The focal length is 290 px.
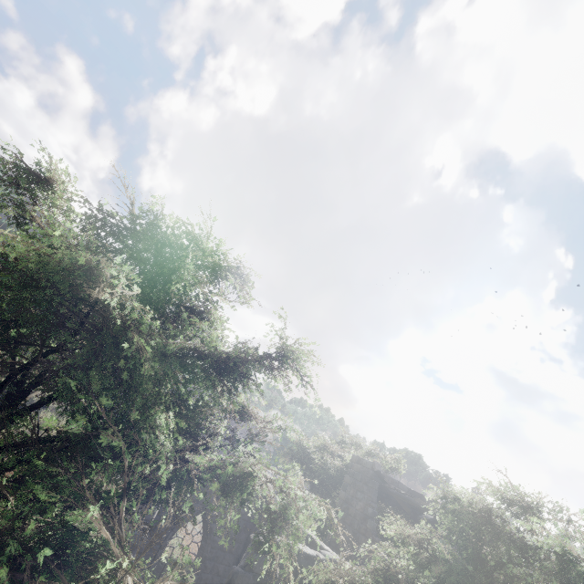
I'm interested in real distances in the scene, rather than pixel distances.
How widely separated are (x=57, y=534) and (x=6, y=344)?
2.68 metres

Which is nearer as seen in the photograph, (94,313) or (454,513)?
(94,313)

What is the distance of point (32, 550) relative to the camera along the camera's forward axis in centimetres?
178

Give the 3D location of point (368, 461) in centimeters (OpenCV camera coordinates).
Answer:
(439, 976, 1683)

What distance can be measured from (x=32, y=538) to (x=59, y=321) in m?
2.07

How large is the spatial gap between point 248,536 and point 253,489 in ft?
40.4

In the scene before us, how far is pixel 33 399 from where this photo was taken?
2194 cm

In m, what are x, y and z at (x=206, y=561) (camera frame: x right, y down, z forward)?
(-3.55, 11.22, 12.15)

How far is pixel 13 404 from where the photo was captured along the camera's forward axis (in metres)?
4.41

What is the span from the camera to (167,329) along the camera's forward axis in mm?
4191

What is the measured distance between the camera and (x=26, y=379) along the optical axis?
4.45 metres

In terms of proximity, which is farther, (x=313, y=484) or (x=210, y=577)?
(x=313, y=484)

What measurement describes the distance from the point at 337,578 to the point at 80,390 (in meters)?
6.09

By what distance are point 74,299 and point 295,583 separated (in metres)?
4.45

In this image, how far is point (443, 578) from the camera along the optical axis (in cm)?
468

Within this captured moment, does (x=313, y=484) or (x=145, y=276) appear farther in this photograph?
(x=313, y=484)

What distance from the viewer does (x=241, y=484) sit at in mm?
3865

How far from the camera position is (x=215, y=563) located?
40.4 ft

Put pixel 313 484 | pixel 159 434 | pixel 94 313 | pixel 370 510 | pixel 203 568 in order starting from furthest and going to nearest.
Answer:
pixel 313 484 → pixel 370 510 → pixel 203 568 → pixel 159 434 → pixel 94 313

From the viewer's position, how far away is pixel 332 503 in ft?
68.2

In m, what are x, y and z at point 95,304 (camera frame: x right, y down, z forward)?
(-1.99, 0.12, 2.96)

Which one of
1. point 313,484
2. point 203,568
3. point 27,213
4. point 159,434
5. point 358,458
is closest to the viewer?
point 159,434

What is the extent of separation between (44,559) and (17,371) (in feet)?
9.70
